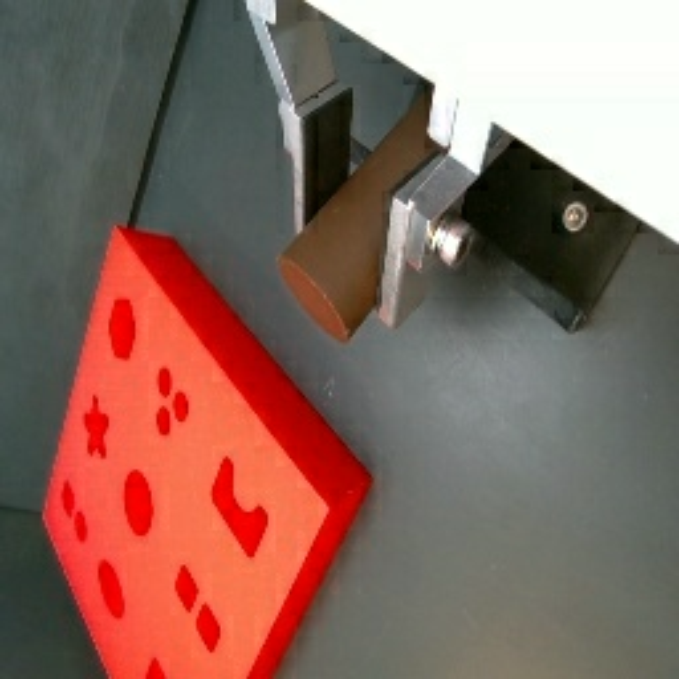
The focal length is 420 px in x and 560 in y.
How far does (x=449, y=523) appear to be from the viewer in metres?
0.226

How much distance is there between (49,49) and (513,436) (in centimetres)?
38.5

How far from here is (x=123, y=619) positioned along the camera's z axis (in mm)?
310

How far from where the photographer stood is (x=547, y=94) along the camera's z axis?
63mm

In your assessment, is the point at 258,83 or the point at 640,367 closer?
the point at 640,367

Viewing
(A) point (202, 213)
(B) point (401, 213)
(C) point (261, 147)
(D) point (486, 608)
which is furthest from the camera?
(A) point (202, 213)

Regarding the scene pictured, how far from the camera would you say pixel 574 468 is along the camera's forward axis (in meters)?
0.194

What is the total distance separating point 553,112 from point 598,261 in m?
0.144

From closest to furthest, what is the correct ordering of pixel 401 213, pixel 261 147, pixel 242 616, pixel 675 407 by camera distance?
pixel 401 213, pixel 675 407, pixel 242 616, pixel 261 147

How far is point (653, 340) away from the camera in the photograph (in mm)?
177

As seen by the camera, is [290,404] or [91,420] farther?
[91,420]

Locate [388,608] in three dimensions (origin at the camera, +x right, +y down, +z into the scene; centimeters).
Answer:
(3.4, 11.9, 24.7)

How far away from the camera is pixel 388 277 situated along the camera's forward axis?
5.32 inches

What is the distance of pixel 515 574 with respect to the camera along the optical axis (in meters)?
0.208

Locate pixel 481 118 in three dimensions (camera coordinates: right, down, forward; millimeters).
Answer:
(35, -40, 98)

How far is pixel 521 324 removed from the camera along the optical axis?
0.673 ft

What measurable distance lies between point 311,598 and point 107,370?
0.649 feet

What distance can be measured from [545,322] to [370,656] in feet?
0.591

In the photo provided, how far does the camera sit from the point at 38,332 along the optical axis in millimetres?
390

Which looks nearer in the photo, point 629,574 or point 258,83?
point 629,574

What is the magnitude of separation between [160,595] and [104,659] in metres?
0.093

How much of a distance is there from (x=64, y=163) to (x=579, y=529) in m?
0.413

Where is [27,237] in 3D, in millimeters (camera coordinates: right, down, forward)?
(-266, -69, 360)
